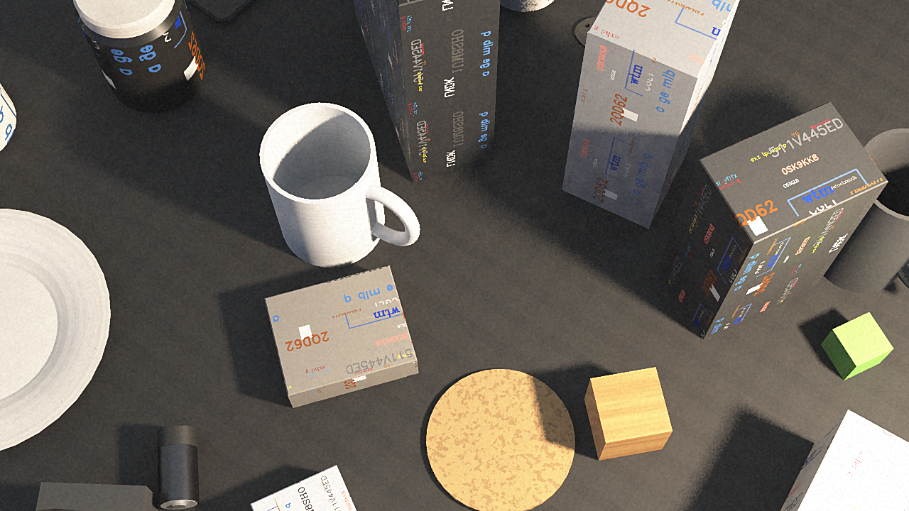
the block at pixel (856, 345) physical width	3.9 cm
